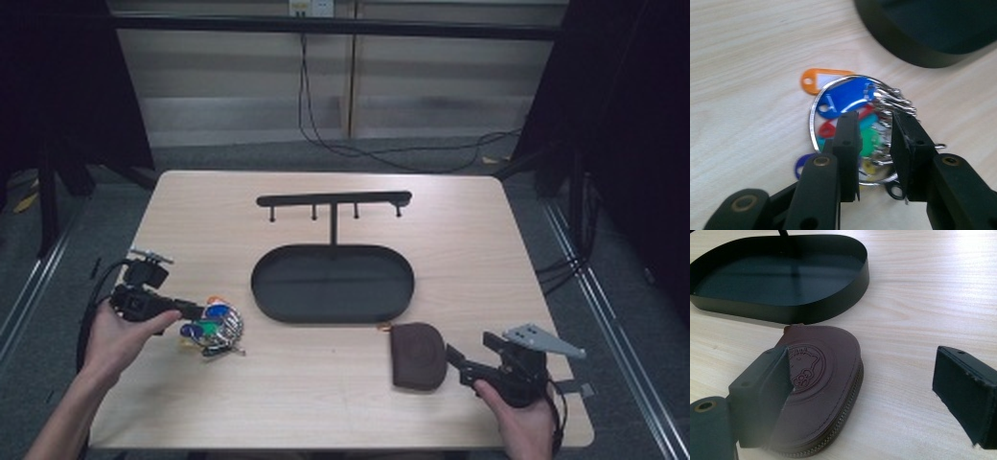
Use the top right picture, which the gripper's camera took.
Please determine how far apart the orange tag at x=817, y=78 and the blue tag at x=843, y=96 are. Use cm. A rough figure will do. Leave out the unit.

3

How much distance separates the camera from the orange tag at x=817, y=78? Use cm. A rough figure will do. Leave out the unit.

17

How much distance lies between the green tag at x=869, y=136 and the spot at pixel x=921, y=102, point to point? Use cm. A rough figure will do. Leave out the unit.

7

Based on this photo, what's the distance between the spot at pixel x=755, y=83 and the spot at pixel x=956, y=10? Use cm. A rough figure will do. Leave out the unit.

23

